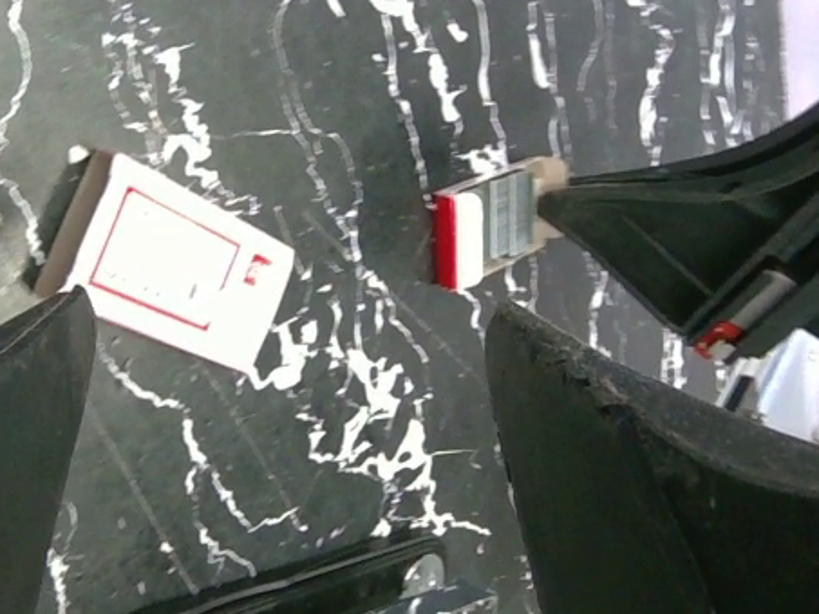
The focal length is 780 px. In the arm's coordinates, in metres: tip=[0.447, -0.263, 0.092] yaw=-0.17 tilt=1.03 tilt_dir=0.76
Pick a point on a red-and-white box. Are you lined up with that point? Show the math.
Red-and-white box: pixel (183, 273)
Going straight down, the gripper lands at: (110, 263)
Offset right in the picture ≈ 0.022 m
Offset up in the picture ≈ -0.006 m
Picture right, in the arm's axes = (cos(yaw), sin(yaw)) = (cos(-0.17), sin(-0.17)) = (0.986, -0.169)
Picture up, in the arm's axes = (-sin(yaw), cos(yaw)) = (0.169, 0.986)
Move = offset right × picture right + offset up × picture up = 0.022 × (0.986, -0.169) + (-0.006) × (0.169, 0.986) = (0.021, -0.010) m
Target = tip + move = (0.447, -0.263) + (0.021, -0.010) = (0.468, -0.273) m
Length of the move = √(0.021² + (-0.010)²) = 0.023 m
Lined up (within 0.02 m)? 0.023 ≥ 0.02, so no
